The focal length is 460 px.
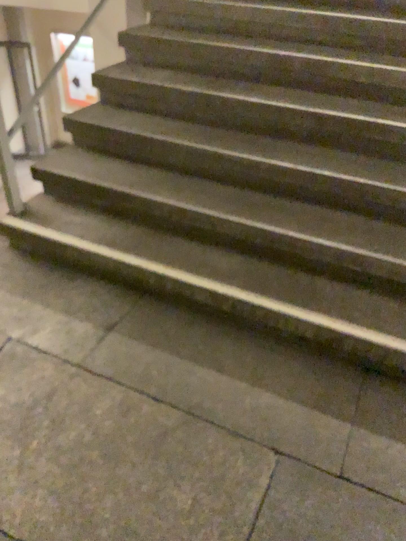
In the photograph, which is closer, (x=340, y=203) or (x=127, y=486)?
(x=127, y=486)

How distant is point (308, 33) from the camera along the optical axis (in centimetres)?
247

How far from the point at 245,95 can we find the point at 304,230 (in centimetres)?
84

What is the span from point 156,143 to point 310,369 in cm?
131

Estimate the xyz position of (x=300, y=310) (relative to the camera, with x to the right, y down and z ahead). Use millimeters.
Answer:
(376, 176, 1750)

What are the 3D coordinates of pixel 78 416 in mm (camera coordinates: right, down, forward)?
(-409, 500, 1505)

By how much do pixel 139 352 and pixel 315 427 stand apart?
688 mm

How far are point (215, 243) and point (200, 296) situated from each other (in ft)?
1.04

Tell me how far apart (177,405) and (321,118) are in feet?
4.76

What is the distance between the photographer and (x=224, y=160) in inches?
84.4

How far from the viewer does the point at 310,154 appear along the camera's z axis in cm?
214

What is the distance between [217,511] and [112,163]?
1.73 m

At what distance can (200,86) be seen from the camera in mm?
2416

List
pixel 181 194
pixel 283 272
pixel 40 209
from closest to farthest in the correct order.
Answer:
pixel 283 272
pixel 181 194
pixel 40 209

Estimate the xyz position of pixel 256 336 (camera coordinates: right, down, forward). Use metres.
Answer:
(0.22, 0.29, 1.84)

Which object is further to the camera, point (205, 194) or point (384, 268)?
point (205, 194)

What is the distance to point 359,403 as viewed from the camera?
5.21 ft

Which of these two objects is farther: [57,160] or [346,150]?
[57,160]

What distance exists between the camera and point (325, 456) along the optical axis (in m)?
1.42

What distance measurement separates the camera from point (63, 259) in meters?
2.16

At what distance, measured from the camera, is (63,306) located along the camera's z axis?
1.94m

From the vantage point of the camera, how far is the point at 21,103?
210 cm

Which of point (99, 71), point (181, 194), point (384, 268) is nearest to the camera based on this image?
point (384, 268)
